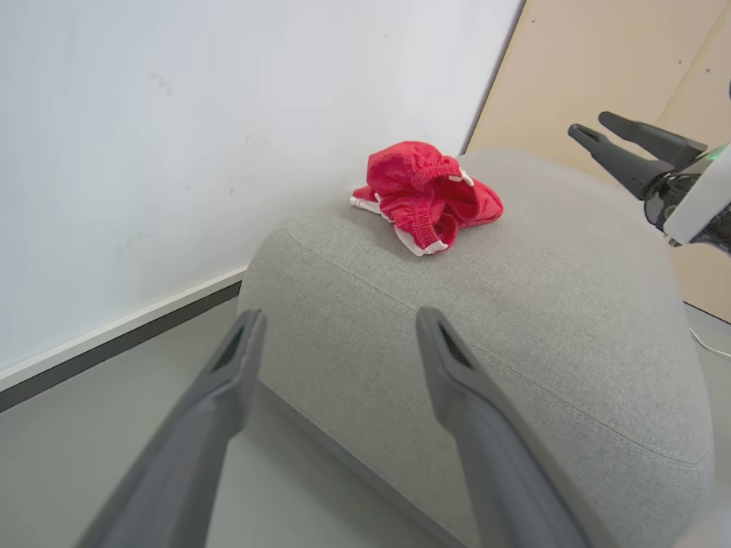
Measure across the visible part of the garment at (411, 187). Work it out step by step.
Actual size ≈ 14.1 cm
Edge pixels: (370, 155), (461, 227)
Size in pixels = √((461 − 370)² + (227 − 155)²) = 116 px
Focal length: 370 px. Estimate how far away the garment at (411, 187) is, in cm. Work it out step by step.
Distance = focal length × actual size ÷ size in pixels = 370 × 14.1 ÷ 116 = 45.0 cm
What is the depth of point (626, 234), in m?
0.607
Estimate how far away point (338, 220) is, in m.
0.484
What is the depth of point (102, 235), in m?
0.531
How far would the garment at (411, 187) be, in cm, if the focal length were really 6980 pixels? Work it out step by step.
Distance = focal length × actual size ÷ size in pixels = 6980 × 14.1 ÷ 116 = 848.4 cm
